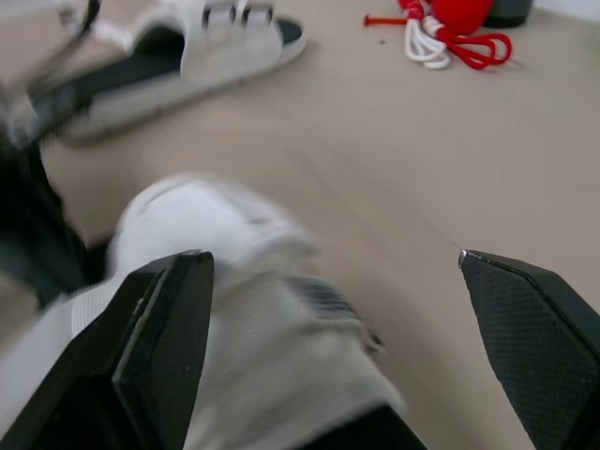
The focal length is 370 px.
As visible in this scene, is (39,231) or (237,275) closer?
(237,275)

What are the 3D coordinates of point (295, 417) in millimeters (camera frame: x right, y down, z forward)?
(-1, 53, 102)

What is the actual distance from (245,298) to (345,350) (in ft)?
0.12

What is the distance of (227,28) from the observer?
325 millimetres

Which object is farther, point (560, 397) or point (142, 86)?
point (142, 86)

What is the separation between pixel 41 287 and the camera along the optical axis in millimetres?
139

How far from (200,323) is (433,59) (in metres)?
0.40

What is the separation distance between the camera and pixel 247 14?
1.078ft

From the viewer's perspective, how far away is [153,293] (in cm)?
6.9

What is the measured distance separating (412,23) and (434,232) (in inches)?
13.11

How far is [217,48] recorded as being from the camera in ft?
1.08

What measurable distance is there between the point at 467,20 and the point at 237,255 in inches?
18.13

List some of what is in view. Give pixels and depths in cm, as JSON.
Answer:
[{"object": "white strap", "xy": [234, 319], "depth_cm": 10.9}]

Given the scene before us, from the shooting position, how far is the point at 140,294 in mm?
69

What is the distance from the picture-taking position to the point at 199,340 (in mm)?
84

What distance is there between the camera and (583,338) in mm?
60

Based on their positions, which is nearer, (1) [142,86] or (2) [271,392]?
(2) [271,392]

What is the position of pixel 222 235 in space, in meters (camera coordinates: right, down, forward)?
(-0.022, 0.002, 0.107)
